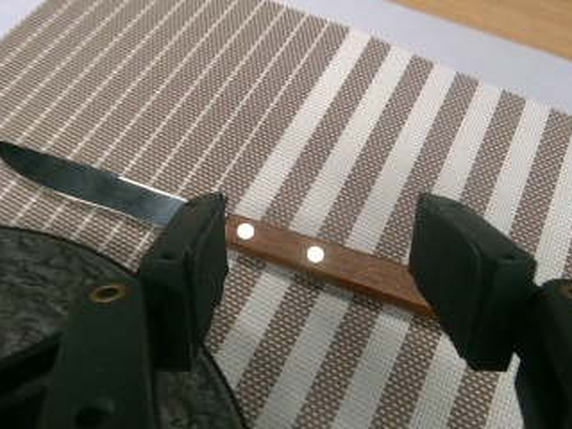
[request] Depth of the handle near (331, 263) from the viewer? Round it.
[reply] It's 14 centimeters away.
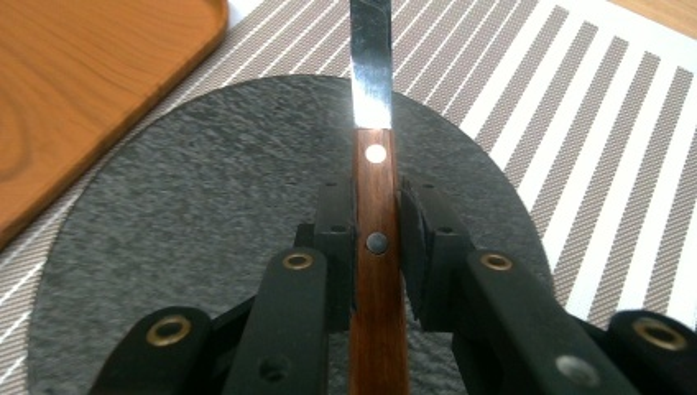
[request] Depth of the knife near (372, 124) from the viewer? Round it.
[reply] It's 12 centimeters away.
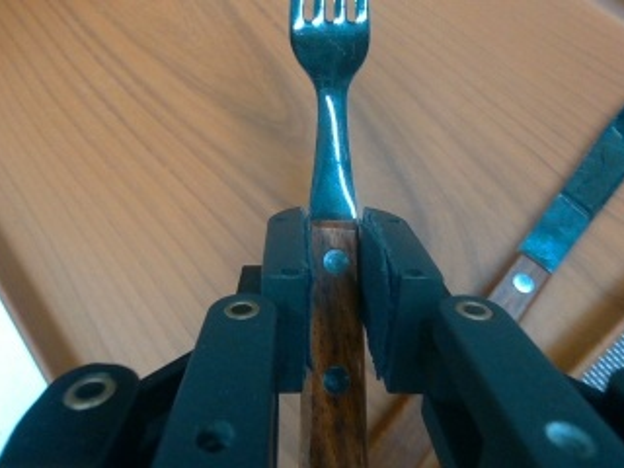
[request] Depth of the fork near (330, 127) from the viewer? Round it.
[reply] It's 11 centimeters away.
